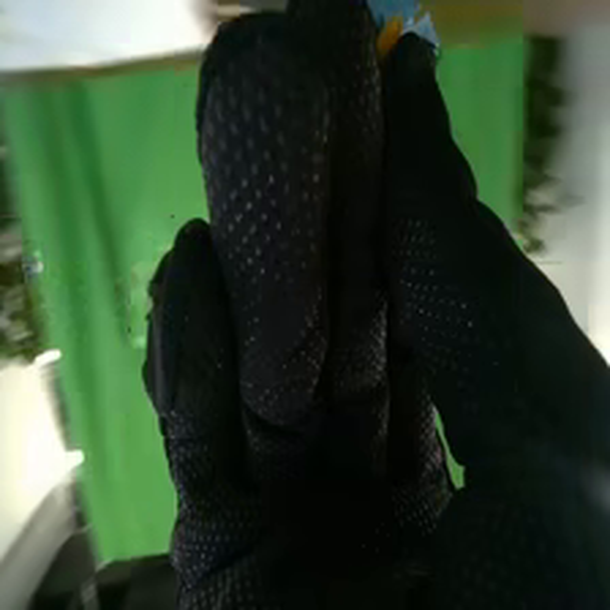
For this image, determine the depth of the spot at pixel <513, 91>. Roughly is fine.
115 cm

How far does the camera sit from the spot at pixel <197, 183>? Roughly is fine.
120 cm

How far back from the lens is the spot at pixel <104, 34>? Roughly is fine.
26 cm

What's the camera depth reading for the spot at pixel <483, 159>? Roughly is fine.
120 cm

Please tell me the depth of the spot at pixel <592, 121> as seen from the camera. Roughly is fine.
226 cm

